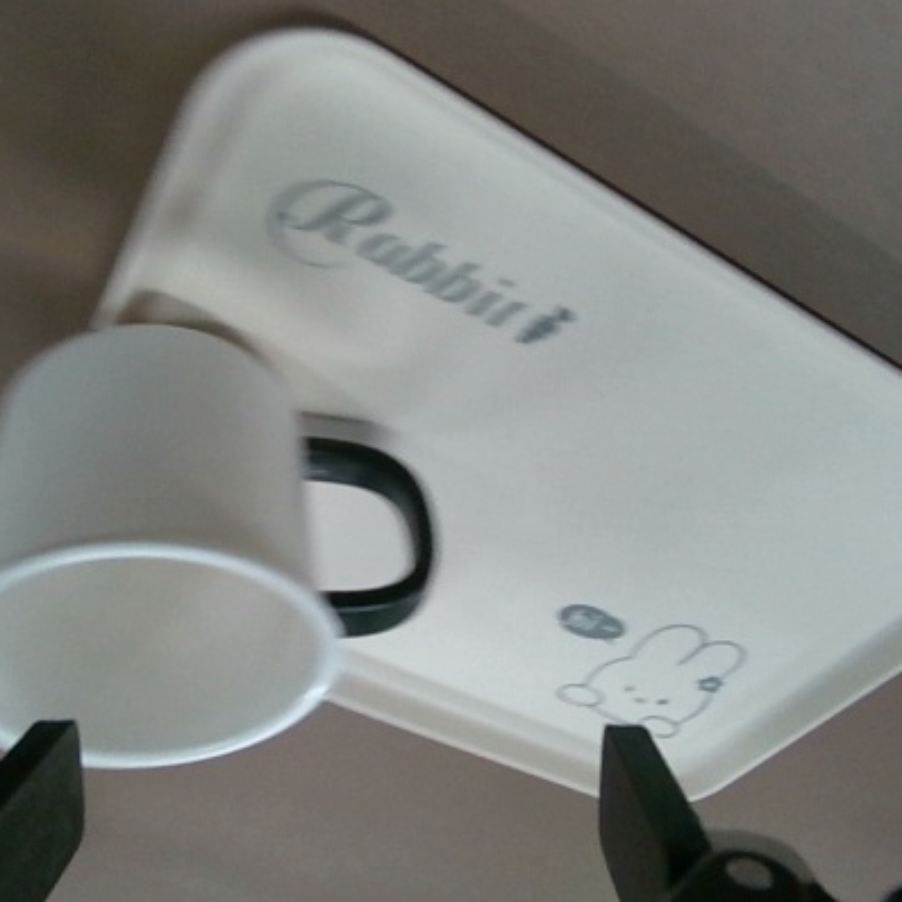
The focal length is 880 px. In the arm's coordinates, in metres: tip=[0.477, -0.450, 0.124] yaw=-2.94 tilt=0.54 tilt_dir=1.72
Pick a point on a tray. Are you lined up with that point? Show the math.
Tray: at (753, 496)
Spot straight below the gripper: (371, 390)
Error right in the picture ≈ 0.125 m
Error up in the picture ≈ -0.042 m
Picture right, in the arm's axes = (cos(yaw), sin(yaw)) = (cos(-2.94), sin(-2.94)) = (-0.980, -0.200)
Picture up, in the arm's axes = (-sin(yaw), cos(yaw)) = (0.200, -0.980)
Move = error right × picture right + error up × picture up = 0.125 × (-0.980, -0.200) + (-0.042) × (0.200, -0.980) = (-0.131, 0.016) m
Goal = tip + move = (0.477, -0.450) + (-0.131, 0.016) = (0.346, -0.434) m
Distance to move = √((-0.131)² + 0.016²) = 0.132 m
Lined up (within 0.02 m)? 0.132 ≥ 0.02, so no
